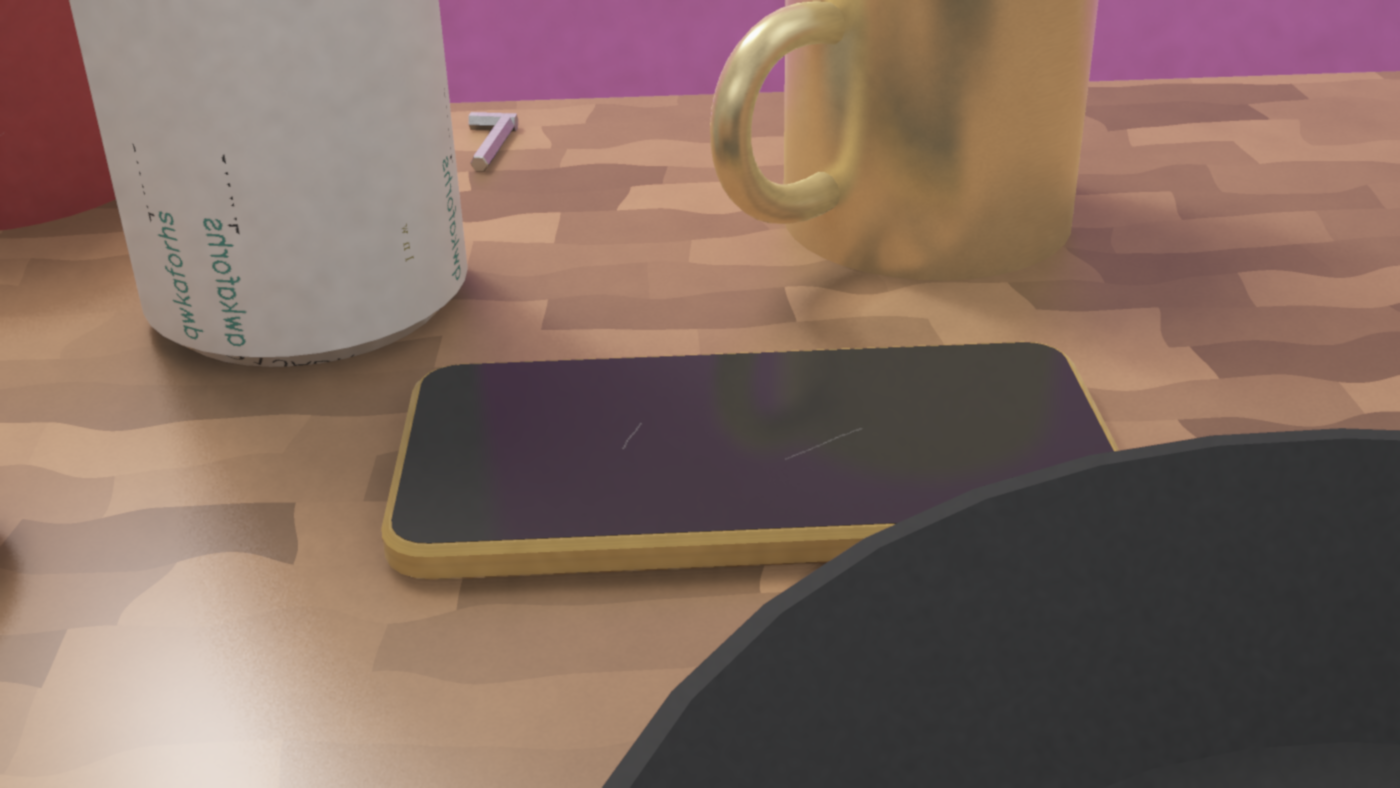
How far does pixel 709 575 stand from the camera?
0.28 meters

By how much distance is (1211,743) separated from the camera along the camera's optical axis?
0.23m

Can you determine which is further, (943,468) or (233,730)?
(943,468)

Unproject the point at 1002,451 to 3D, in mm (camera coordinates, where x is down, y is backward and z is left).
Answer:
(11, -301, -60)

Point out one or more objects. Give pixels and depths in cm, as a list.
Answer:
- phone (715,454): 30.2 cm

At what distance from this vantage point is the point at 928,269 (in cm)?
38.3

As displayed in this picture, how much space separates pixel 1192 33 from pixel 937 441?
0.42 metres

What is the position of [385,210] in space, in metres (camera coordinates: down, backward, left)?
(-0.041, -0.339, 0.070)

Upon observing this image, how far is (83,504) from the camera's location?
1.004 feet

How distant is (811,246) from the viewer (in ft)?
1.31

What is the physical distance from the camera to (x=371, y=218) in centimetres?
33.7

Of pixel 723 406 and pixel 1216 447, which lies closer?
pixel 1216 447

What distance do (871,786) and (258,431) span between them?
0.577 feet

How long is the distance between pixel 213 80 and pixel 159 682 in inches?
4.92

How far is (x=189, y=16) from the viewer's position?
0.30 metres

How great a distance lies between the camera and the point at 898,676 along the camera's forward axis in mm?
213

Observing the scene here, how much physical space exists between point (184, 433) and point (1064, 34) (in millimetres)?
222
